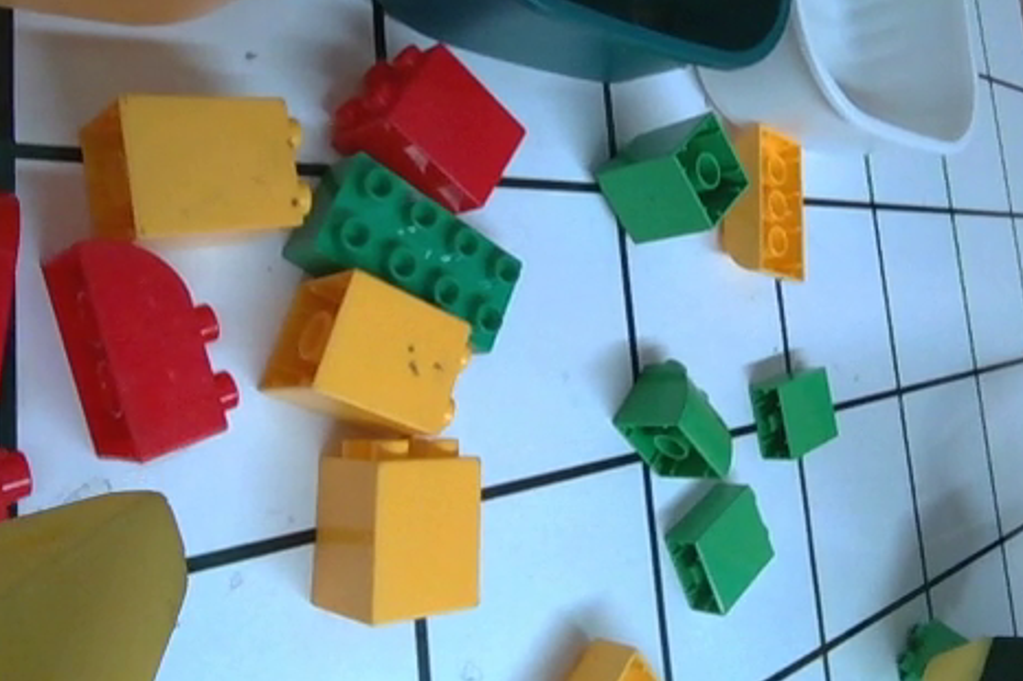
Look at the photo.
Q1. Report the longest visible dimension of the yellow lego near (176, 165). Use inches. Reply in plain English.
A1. Around 2 inches long.

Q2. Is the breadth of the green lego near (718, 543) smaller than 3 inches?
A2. Yes.

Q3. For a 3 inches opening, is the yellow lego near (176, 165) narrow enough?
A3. Yes.

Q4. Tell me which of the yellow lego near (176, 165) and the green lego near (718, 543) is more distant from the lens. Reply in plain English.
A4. The green lego sits farther back.

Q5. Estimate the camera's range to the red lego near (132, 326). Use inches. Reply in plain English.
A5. 7 inches.

